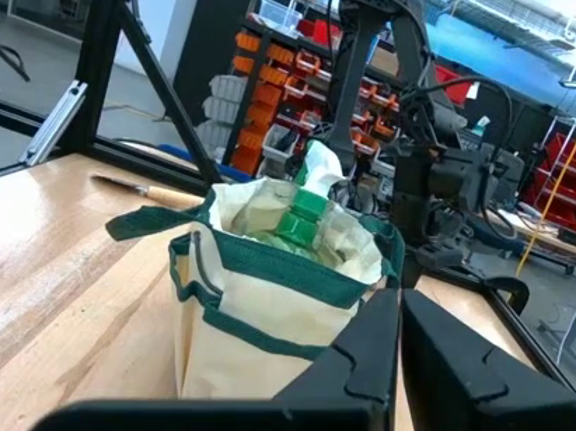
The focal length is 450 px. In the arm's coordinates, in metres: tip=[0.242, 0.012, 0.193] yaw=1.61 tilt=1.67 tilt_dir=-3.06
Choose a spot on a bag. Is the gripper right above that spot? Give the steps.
Bag: pixel (269, 304)
Going straight down, the gripper lands: below the picture
Gap right in the picture ≈ -0.033 m
Gap up in the picture ≈ 0.123 m
Picture right, in the arm's axes = (cos(yaw), sin(yaw)) = (cos(1.61), sin(1.61)) = (-0.039, 0.999)
Picture up, in the arm's axes = (-sin(yaw), cos(yaw)) = (-0.999, -0.039)
Move = gap right × picture right + gap up × picture up = -0.033 × (-0.039, 0.999) + 0.123 × (-0.999, -0.039) = (-0.122, -0.038) m
Target = tip + move = (0.242, 0.012) + (-0.122, -0.038) = (0.120, -0.026) m
Distance to move = √((-0.122)² + (-0.038)²) = 0.128 m
Lined up (within 0.02 m)? 0.128 ≥ 0.02, so no
